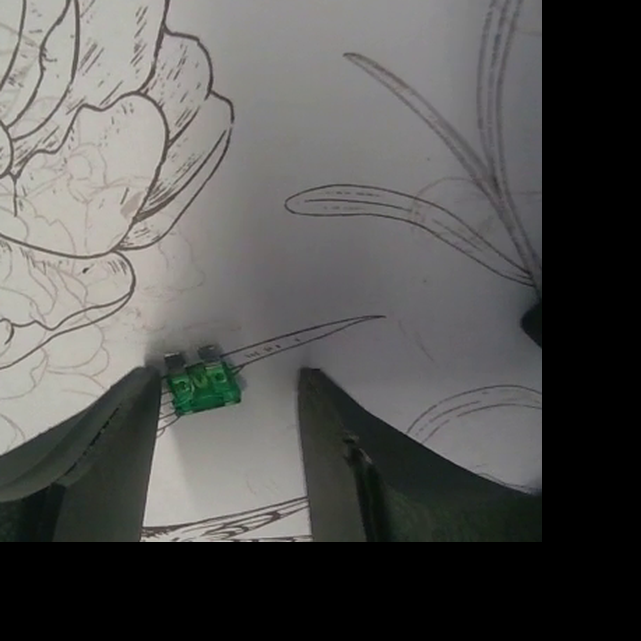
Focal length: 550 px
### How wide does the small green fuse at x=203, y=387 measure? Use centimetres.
around 1.9 cm

